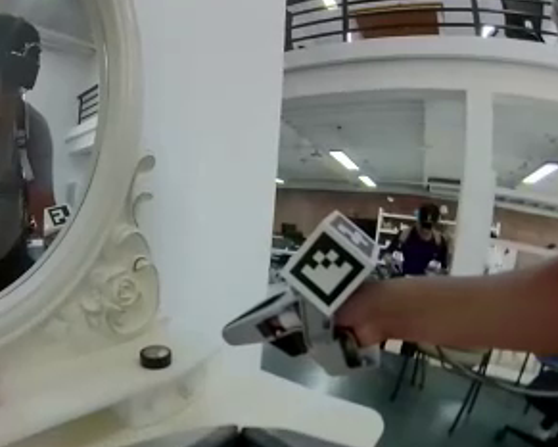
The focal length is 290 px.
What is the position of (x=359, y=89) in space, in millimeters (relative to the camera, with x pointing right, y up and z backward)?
(782, 1295, -2751)

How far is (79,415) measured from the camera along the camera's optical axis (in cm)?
23.7

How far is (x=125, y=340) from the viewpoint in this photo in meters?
0.424

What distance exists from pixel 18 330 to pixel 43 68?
0.364m

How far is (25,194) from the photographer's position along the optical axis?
309 millimetres

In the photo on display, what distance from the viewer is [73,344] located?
1.124 ft

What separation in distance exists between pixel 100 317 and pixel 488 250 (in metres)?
2.696

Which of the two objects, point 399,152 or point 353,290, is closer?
point 353,290

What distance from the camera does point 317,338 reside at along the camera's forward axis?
27.6 centimetres

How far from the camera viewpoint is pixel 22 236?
0.303m

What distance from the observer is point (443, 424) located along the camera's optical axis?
1.495m

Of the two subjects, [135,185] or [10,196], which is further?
[135,185]

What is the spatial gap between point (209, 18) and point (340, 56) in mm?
2593

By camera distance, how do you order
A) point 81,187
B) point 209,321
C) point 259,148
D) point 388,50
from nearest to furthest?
point 81,187 → point 209,321 → point 259,148 → point 388,50

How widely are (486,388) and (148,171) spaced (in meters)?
2.919

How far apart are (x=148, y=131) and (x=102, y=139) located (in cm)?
8.7

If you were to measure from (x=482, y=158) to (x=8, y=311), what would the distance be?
9.626 feet

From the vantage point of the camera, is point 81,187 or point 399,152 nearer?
point 81,187

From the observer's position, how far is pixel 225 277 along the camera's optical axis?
0.747 metres

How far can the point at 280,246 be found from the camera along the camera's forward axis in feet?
17.492

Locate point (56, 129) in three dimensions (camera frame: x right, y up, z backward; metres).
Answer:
(-0.308, 0.150, -0.341)

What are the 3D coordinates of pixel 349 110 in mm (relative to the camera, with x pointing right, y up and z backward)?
(883, 1403, -3583)

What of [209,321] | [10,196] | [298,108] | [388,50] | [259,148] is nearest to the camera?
[10,196]
